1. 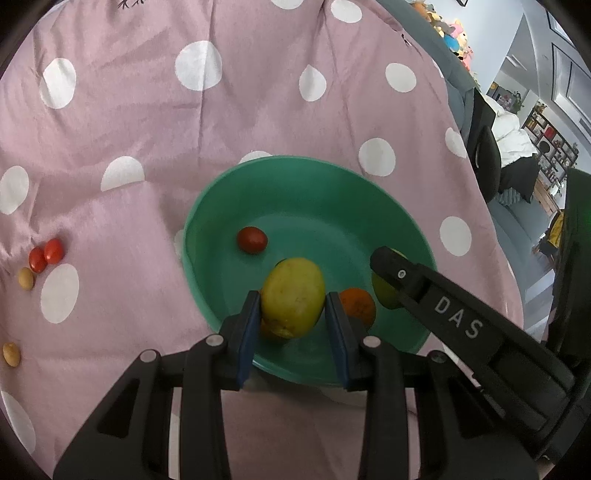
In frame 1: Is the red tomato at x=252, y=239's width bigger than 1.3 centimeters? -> Yes
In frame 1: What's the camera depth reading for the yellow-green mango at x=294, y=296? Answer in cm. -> Around 10.7 centimeters
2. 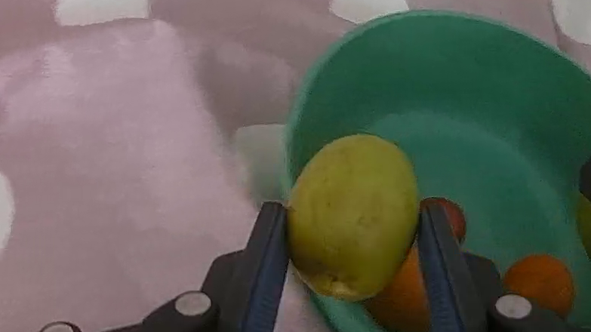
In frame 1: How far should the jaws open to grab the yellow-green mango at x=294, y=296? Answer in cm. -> Around 3.3 centimeters
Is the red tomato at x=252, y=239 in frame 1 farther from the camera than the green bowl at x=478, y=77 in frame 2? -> No
